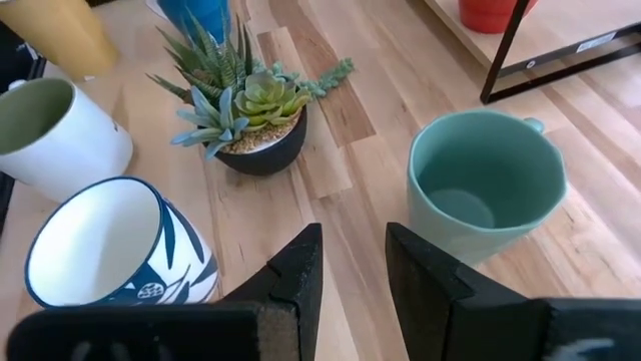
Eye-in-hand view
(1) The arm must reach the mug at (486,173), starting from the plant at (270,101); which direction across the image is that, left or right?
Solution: right
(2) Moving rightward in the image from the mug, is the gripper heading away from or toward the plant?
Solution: away from
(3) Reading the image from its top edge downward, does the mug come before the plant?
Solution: no
